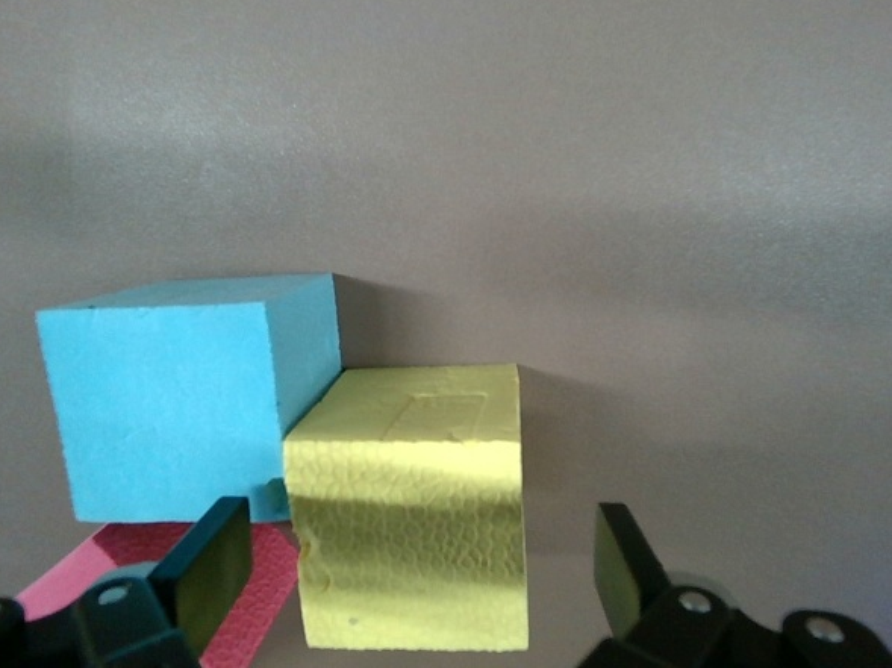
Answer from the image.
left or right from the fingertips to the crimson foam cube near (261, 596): Left.
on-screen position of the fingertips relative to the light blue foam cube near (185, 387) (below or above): Below.
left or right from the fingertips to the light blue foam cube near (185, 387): Left.
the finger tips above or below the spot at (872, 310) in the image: Below.
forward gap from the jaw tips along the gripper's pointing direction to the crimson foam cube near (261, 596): 2.6 cm.
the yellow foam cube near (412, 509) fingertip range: 2.4 cm.
